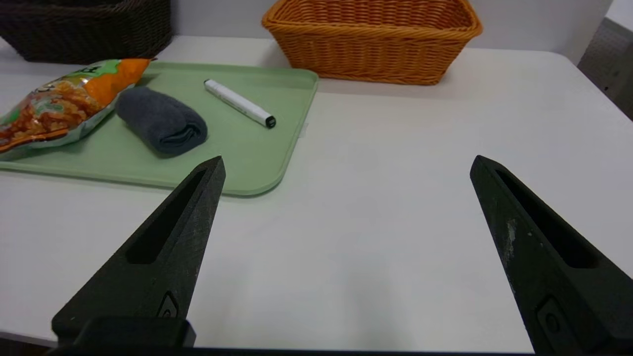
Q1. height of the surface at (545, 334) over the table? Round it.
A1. approx. 0.14 m

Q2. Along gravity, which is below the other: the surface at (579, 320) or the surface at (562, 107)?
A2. the surface at (562, 107)

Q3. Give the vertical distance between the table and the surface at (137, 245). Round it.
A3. approx. 0.15 m

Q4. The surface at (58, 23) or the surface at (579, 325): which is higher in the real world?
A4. the surface at (579, 325)

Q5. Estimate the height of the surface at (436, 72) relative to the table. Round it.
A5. approx. 0.02 m

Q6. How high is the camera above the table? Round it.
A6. approx. 0.22 m

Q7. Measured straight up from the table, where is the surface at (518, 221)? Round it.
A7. approx. 0.15 m

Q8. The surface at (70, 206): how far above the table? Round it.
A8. approx. 0.00 m

